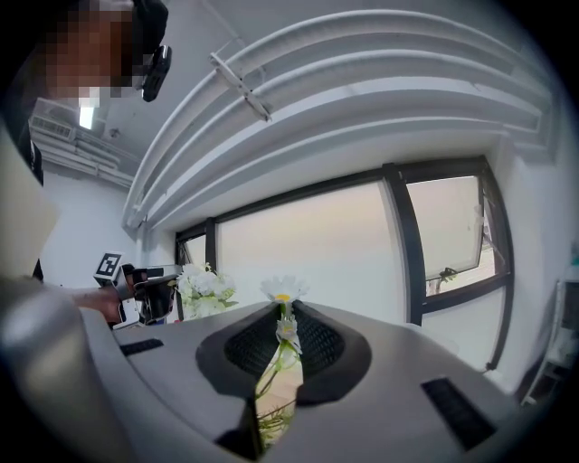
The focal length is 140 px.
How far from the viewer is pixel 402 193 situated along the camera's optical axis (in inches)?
25.63

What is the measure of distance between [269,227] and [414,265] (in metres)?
1.005

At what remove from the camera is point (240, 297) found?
3.639ft

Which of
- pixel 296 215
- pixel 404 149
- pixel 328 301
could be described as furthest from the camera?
pixel 296 215

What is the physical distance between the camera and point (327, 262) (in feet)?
2.819

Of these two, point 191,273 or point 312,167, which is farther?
point 312,167

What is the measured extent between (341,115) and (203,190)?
1.166m

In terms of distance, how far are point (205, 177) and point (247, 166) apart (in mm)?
429

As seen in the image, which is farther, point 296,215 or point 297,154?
point 296,215

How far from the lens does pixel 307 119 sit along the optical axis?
62.8 centimetres

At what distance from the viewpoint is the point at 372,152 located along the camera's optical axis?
61.0cm

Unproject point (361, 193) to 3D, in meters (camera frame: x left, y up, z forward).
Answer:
(-0.472, 0.250, 0.829)

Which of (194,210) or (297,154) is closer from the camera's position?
(297,154)

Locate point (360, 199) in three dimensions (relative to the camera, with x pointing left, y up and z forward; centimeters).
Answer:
(-46.1, 21.2, 82.7)

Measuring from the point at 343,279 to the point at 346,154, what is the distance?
0.731 metres

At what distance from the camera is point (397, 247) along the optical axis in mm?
692

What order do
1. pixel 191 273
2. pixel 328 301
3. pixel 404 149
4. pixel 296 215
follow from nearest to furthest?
1. pixel 191 273
2. pixel 404 149
3. pixel 328 301
4. pixel 296 215

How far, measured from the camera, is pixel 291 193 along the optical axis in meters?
0.976

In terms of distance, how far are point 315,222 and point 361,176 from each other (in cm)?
43.4

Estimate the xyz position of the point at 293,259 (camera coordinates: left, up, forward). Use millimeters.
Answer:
(-24, -196, 961)

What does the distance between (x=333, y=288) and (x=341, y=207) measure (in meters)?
0.535

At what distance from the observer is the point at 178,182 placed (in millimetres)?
961

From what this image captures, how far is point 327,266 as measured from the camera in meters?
0.856
